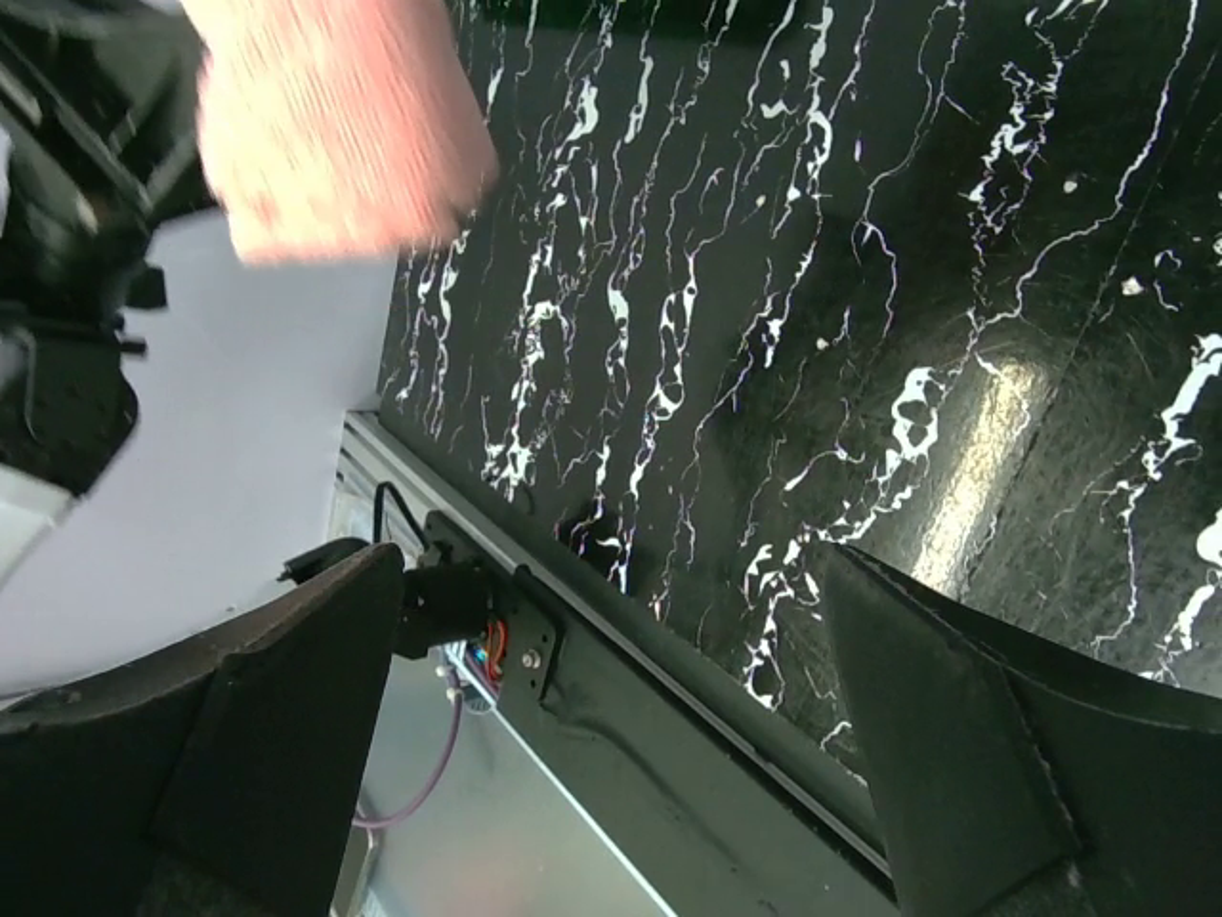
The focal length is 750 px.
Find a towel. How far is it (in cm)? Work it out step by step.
Location: (346, 144)
Edge pixels: (198, 136), (477, 104)
Size in pixels = √((477 - 198)² + (136 - 104)²) = 281 px
True size ≈ 8.4 cm
Distance from the camera = focal length × true size / size in pixels = 750 × 8.4 / 281 = 22.4 cm
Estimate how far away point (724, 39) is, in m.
0.424
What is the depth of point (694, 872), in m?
0.453
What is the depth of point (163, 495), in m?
0.724
